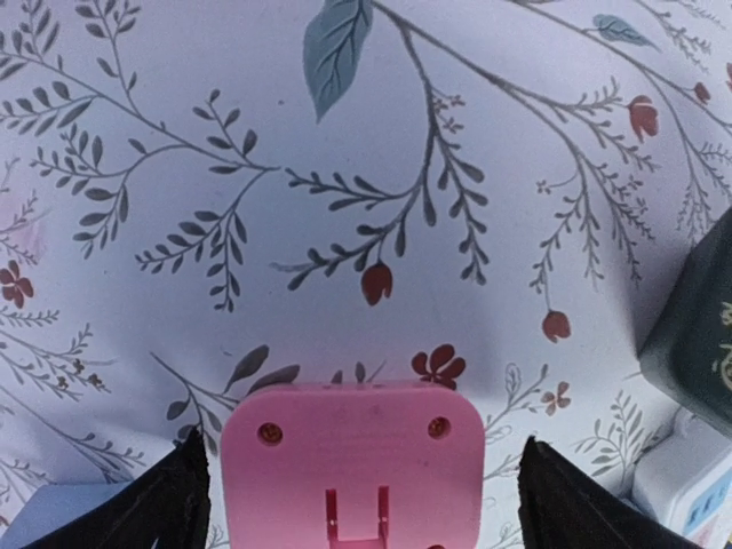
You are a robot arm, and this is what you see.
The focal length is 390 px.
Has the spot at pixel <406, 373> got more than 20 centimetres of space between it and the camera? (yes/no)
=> no
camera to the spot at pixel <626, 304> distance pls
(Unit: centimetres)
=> 10.9 centimetres
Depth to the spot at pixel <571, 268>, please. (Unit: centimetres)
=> 10.3 centimetres
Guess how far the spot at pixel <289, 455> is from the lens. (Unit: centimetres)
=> 8.3 centimetres
